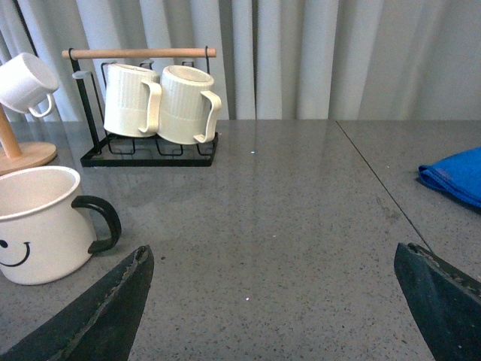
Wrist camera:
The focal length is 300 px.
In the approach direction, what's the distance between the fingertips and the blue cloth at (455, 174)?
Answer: 28.1 cm
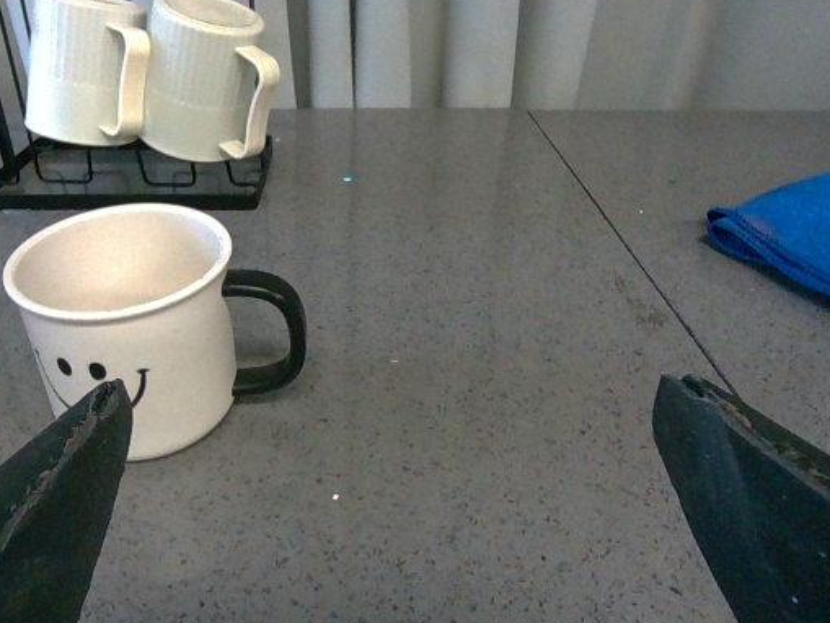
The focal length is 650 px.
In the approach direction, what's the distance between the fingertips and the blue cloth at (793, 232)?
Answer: 27.5 cm
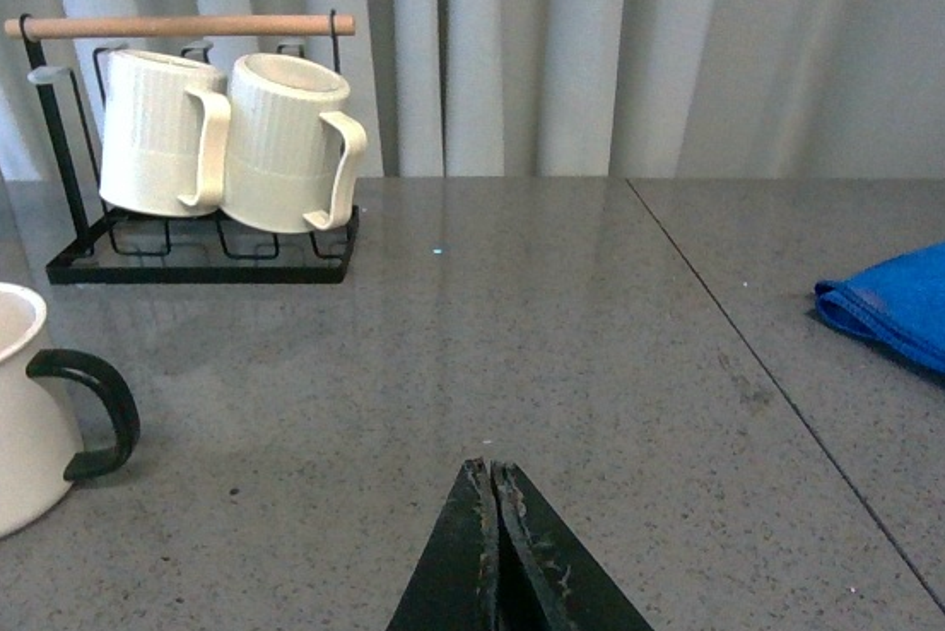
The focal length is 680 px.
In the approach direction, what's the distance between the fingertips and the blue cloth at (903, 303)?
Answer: 27.7 cm
